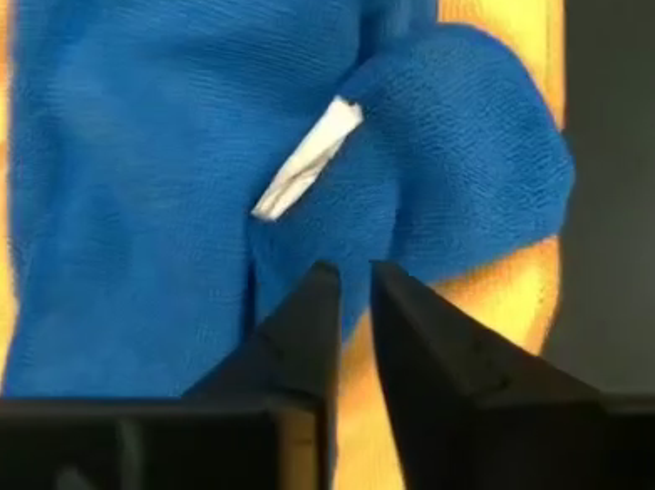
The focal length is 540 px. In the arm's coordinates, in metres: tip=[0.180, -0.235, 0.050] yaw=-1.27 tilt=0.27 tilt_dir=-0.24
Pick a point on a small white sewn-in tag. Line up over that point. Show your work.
Small white sewn-in tag: pixel (314, 153)
Where the gripper would land: (323, 250)
Gap right in the picture ≈ -0.002 m
Gap up in the picture ≈ 0.027 m
Picture right, in the arm's axes = (cos(yaw), sin(yaw)) = (cos(-1.27), sin(-1.27)) = (0.296, -0.955)
Picture up, in the arm's axes = (-sin(yaw), cos(yaw)) = (0.955, 0.296)
Move = gap right × picture right + gap up × picture up = -0.002 × (0.296, -0.955) + 0.027 × (0.955, 0.296) = (0.025, 0.010) m
New position = tip + move = (0.180, -0.235) + (0.025, 0.010) = (0.205, -0.225) m
Length of the move = √(0.025² + 0.010²) = 0.027 m
Lined up to begin with (within 0.02 m)? 0.027 ≥ 0.02, so no
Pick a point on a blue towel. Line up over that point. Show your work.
Blue towel: pixel (225, 5)
Where the gripper would land: (323, 250)
Gap right in the picture ≈ -0.025 m
Gap up in the picture ≈ 0.062 m
Picture right, in the arm's axes = (cos(yaw), sin(yaw)) = (cos(-1.27), sin(-1.27)) = (0.296, -0.955)
Picture up, in the arm's axes = (-sin(yaw), cos(yaw)) = (0.955, 0.296)
Move = gap right × picture right + gap up × picture up = -0.025 × (0.296, -0.955) + 0.062 × (0.955, 0.296) = (0.052, 0.042) m
New position = tip + move = (0.180, -0.235) + (0.052, 0.042) = (0.232, -0.193) m
Length of the move = √(0.052² + 0.042²) = 0.067 m
Lined up to begin with (within 0.02 m)? 0.067 ≥ 0.02, so no
